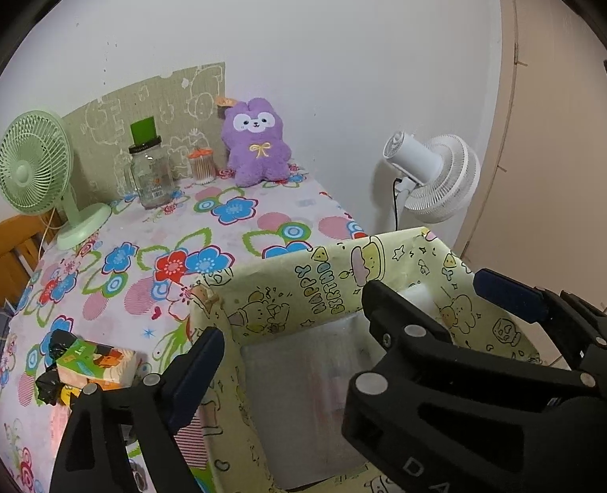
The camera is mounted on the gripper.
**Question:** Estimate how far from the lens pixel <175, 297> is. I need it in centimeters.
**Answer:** About 26.1 cm

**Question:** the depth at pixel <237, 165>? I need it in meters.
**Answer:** About 0.474 m

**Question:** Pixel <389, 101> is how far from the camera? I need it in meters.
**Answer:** About 0.620 m

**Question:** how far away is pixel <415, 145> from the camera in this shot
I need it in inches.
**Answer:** About 21.8 in

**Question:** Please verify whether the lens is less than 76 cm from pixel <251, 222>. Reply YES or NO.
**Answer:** YES

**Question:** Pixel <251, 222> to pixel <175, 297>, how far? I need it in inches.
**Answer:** About 6.7 in

